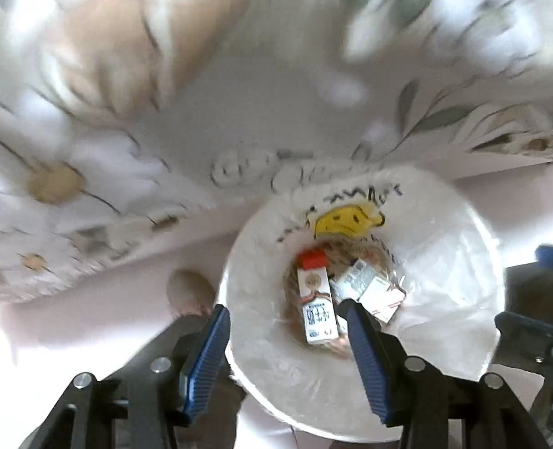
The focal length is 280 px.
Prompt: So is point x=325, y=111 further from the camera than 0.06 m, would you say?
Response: yes

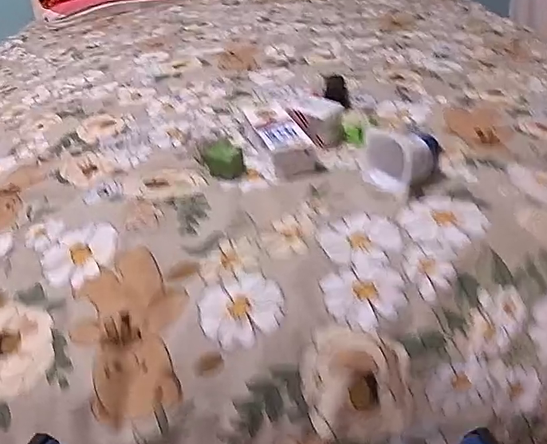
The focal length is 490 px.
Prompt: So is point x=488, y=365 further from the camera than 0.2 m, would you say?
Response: yes

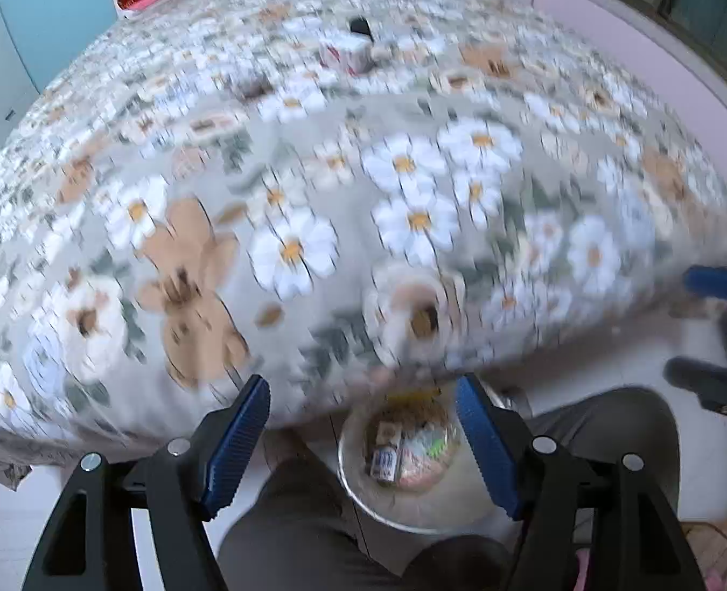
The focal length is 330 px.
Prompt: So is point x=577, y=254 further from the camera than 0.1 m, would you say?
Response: yes

